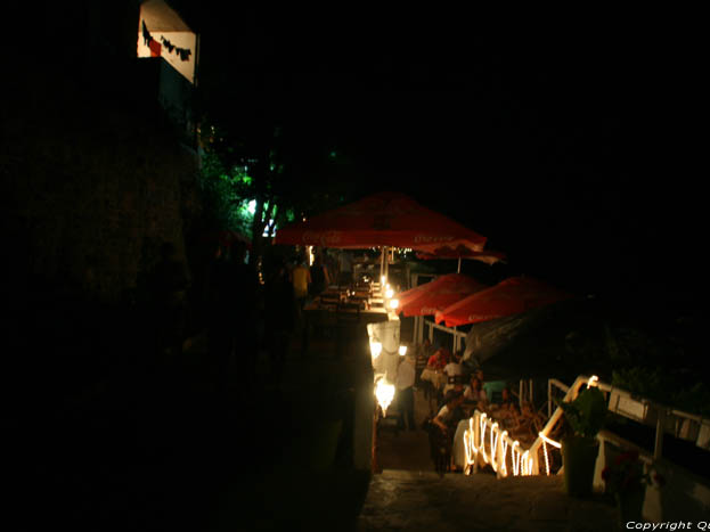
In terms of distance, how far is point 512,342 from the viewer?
6.99 meters

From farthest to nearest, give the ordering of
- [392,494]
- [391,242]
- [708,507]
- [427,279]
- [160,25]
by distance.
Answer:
[427,279] > [160,25] > [391,242] > [392,494] > [708,507]

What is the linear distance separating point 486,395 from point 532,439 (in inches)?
83.3

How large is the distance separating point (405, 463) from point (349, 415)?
4637 mm

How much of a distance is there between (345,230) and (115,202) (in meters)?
6.15

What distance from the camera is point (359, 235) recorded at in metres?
6.57

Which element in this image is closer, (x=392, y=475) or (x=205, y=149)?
(x=392, y=475)

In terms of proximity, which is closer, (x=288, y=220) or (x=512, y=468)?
(x=512, y=468)

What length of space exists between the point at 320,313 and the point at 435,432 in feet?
14.0

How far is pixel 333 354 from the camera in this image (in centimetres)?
859

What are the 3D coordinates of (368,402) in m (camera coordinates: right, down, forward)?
(0.15, 1.46, 4.98)

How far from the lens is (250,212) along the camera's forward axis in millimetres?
24324

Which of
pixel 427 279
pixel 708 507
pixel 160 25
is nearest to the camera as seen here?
pixel 708 507

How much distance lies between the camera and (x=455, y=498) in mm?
4430

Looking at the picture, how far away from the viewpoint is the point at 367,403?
4959 millimetres

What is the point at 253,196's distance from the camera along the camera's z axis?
21.0 meters

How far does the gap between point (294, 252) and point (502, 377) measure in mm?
22859

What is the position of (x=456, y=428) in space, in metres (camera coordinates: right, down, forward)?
(2.17, 3.48, 9.94)

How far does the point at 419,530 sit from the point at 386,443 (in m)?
7.25

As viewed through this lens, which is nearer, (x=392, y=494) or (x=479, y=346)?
(x=392, y=494)

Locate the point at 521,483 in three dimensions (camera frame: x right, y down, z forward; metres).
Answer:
(1.73, 2.27, 4.84)

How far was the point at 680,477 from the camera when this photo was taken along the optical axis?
363 cm

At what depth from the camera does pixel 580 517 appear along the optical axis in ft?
13.3
